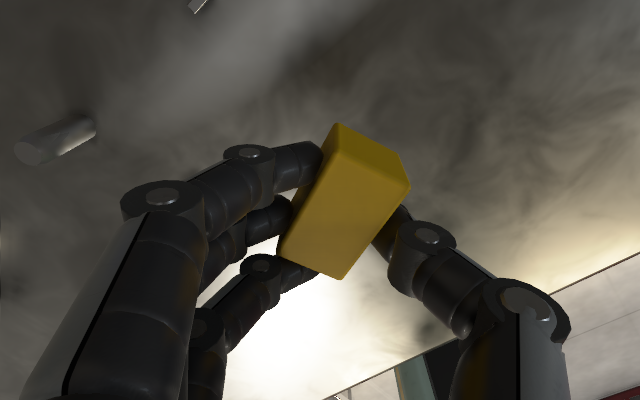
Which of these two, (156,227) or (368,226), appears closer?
(156,227)

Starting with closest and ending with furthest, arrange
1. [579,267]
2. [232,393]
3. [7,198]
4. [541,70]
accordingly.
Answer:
1. [541,70]
2. [7,198]
3. [579,267]
4. [232,393]

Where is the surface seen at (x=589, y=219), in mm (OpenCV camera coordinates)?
(242, 17, 300)

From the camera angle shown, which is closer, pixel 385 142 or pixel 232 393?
pixel 385 142

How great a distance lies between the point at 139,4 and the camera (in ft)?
0.71

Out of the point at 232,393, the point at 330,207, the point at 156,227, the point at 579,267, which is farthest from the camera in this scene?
the point at 232,393

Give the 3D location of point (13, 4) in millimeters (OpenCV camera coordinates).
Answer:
(-200, -128, 218)

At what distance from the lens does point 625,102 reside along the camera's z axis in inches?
9.75

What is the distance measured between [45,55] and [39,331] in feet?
1.04

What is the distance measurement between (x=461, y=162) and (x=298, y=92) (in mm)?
142

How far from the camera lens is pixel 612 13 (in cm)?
21.9

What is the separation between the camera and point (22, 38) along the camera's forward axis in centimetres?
22.8

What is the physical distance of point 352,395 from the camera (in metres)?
1.53

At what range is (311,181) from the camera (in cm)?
11.8

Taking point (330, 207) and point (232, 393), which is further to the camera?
point (232, 393)

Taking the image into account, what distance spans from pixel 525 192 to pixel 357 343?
0.24 m

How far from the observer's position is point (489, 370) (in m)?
0.07

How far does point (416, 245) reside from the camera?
0.11 metres

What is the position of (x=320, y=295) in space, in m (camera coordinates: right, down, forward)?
(0.001, 0.100, 0.349)

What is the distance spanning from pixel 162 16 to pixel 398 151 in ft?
0.63

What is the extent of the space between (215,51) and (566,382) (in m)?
0.25

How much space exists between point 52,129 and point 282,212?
0.20 m

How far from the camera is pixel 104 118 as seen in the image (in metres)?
0.26
